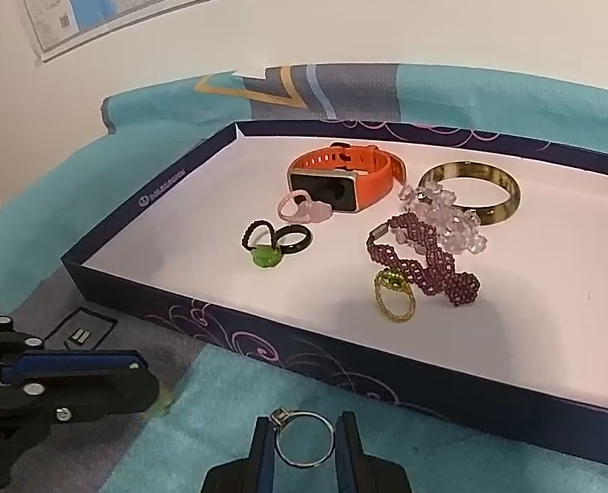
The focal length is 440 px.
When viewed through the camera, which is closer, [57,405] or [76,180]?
[57,405]

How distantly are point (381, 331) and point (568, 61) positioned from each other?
0.932 ft

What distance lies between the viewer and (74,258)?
234 millimetres

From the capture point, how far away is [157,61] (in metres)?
0.510

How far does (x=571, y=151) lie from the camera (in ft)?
0.742

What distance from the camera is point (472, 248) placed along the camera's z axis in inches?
7.98

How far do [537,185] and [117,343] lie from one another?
262 mm

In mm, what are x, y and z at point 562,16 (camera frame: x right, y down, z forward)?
(199, -192, 265)

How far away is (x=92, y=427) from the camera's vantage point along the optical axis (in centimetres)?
16.6

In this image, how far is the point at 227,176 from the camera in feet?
1.075

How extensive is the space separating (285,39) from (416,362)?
1.250 ft

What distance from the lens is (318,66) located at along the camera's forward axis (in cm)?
39.9

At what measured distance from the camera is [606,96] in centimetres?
27.1

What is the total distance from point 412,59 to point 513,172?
16.6 cm

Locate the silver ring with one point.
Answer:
(305, 440)

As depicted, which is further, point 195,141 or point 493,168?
point 195,141

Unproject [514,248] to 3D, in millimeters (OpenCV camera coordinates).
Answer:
(107, -2, 204)

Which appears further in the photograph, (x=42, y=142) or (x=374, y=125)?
(x=42, y=142)
